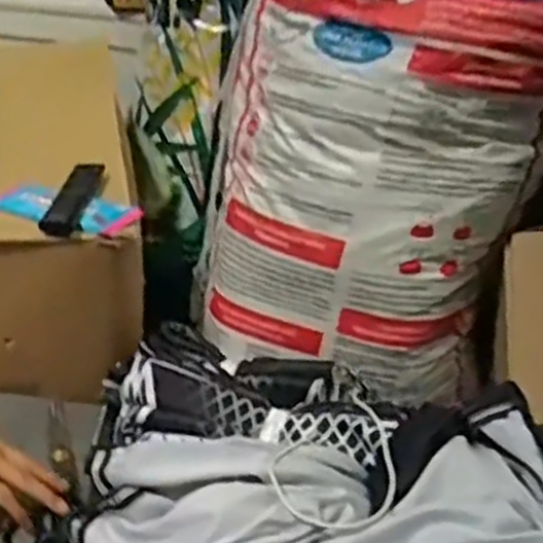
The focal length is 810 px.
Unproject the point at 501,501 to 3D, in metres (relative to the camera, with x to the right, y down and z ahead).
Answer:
(0.172, 0.177, 0.640)

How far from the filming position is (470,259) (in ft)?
2.914

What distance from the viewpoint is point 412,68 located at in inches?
31.73

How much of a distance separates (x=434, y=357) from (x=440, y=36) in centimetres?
31.2

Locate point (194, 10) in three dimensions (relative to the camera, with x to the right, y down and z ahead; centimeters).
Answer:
(-10.5, -33.1, 110.8)

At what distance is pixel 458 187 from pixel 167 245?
1.620 ft

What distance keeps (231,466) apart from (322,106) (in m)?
0.376

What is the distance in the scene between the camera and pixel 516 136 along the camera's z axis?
0.860 metres

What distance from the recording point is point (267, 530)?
63.0cm

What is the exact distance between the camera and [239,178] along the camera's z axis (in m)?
0.916

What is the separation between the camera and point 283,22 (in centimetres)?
85.1

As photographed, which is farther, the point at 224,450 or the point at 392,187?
the point at 392,187

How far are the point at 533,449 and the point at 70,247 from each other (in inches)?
18.53

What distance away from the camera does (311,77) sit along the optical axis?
846mm

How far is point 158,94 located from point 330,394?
0.535 m

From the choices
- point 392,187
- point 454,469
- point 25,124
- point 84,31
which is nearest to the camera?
point 454,469

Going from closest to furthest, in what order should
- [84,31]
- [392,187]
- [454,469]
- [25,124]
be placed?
1. [454,469]
2. [392,187]
3. [25,124]
4. [84,31]

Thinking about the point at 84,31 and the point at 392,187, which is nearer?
the point at 392,187

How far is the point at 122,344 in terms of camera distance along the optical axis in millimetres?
931

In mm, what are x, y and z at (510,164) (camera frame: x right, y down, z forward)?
(222, -97, 858)

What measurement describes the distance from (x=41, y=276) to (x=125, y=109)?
431mm

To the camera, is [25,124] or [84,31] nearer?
[25,124]

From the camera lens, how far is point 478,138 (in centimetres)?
83.7
